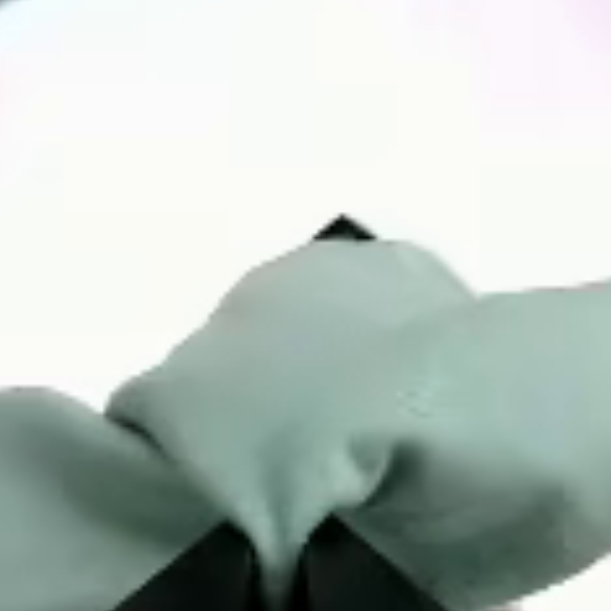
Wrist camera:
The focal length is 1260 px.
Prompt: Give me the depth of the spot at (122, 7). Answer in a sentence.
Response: It's 63.1 centimetres away.

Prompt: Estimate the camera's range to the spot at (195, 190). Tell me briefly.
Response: Close to 57.4 centimetres.

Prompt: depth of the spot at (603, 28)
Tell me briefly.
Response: Roughly 62.7 centimetres from the viewpoint.

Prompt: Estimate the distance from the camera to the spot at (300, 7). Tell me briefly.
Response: About 62.8 centimetres.

